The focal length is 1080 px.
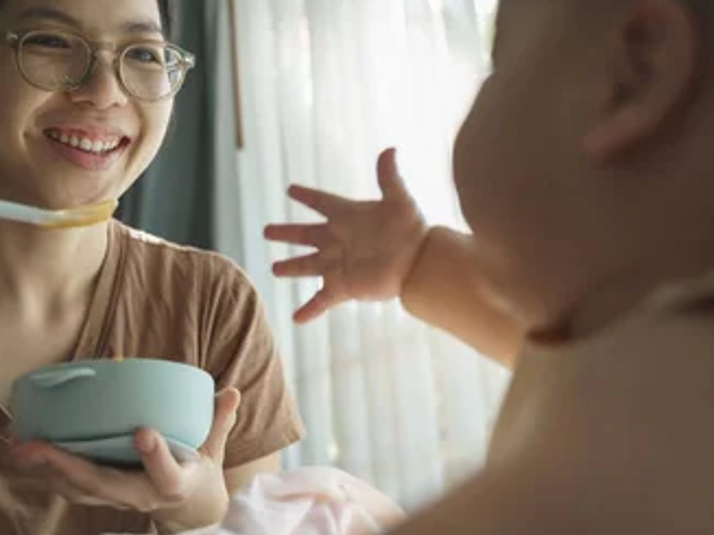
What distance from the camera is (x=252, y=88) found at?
85.4 inches

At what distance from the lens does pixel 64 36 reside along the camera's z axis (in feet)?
3.81

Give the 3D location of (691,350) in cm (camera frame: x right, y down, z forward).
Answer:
(10, 3, 34)

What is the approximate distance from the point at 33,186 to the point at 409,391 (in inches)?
25.7

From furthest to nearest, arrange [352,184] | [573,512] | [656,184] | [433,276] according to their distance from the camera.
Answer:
[352,184]
[433,276]
[656,184]
[573,512]

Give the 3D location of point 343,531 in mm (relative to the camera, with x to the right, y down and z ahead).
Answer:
(-8, 154, 631)

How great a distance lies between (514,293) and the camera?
488mm

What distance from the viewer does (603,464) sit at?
12.3 inches

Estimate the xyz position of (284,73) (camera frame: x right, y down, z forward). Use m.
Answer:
(-0.14, -0.37, 2.06)

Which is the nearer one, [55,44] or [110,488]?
[110,488]

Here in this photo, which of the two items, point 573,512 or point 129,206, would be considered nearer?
point 573,512

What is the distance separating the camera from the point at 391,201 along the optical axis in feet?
2.75

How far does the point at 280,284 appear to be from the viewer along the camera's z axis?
203cm

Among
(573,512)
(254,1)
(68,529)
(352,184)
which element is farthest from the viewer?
(254,1)

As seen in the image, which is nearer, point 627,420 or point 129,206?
point 627,420

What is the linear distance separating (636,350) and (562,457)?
0.16ft

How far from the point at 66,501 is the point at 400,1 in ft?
3.37

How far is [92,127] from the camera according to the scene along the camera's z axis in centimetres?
118

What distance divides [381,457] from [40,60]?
0.79 meters

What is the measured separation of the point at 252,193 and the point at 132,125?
0.95 metres

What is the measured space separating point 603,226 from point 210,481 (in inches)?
24.2

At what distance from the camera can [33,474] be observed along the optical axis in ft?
3.19

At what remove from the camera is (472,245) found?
29.7 inches
